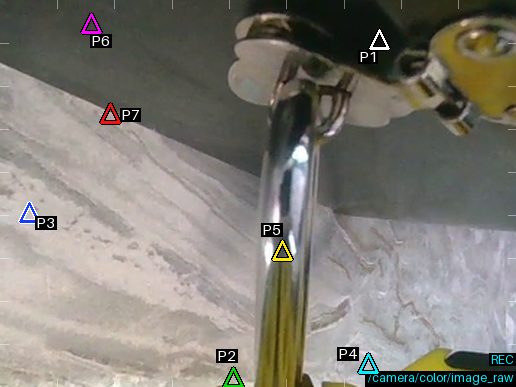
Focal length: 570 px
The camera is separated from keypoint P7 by 11.1 cm.
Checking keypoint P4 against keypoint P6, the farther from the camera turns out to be keypoint P4.
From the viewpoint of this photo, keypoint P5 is 6.6 cm away.
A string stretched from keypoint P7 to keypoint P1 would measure 6.7 cm.
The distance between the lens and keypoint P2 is 14.7 cm.
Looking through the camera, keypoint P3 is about 9.9 cm away.
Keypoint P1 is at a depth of 5.9 cm.
